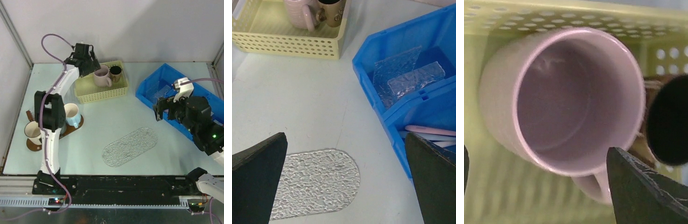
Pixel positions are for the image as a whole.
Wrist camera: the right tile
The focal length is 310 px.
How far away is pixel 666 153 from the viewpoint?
0.765ft

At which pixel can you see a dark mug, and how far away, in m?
[681,120], 0.248 m

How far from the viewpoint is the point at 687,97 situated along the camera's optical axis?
9.54 inches

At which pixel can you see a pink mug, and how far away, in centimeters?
(571, 98), 27.6 centimeters

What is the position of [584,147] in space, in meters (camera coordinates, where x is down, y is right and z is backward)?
(0.027, 0.006, -0.238)

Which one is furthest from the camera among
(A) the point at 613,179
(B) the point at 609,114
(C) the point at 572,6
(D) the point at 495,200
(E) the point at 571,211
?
(E) the point at 571,211

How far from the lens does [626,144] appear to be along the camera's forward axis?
210mm

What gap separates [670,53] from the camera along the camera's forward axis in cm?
29.0

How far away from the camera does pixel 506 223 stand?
26.6 centimetres

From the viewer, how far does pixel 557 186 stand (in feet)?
0.937

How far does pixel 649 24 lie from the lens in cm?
23.8

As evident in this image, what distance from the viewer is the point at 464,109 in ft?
0.787

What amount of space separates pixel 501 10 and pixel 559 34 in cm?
3.9

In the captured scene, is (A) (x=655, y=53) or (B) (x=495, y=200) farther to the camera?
(A) (x=655, y=53)

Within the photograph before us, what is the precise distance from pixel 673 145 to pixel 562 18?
0.403 ft

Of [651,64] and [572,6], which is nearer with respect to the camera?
[572,6]

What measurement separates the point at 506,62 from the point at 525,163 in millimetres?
102

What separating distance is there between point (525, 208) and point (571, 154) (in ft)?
0.257

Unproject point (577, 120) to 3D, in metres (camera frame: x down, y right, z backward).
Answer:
(0.007, 0.000, -0.278)
